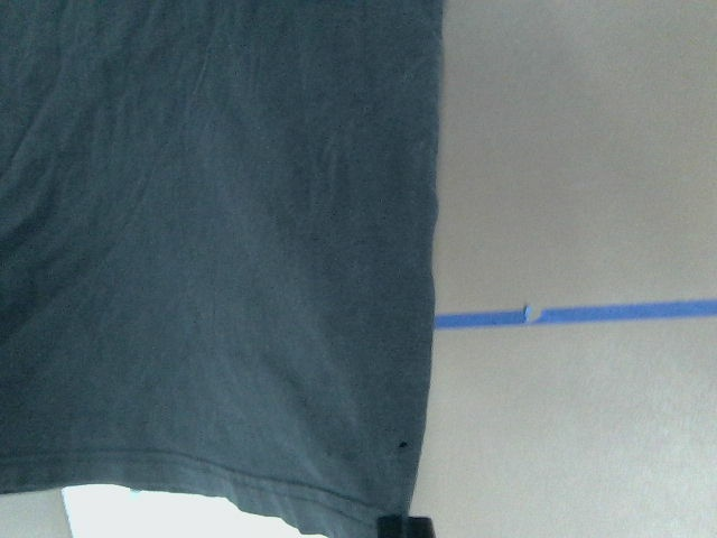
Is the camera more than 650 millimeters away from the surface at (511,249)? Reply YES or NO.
NO
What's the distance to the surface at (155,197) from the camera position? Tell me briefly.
Maybe 338 millimeters.
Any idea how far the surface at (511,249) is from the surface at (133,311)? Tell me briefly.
The distance is about 246 millimeters.
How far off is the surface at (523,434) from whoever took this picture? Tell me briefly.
Maybe 338 millimeters.
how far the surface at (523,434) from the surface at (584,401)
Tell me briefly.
Somewhere around 44 millimeters.
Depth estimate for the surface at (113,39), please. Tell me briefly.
About 344 millimeters from the camera.
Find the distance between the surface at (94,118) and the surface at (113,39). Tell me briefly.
Somewhere around 53 millimeters.
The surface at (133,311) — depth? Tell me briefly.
The depth is 339 millimeters.
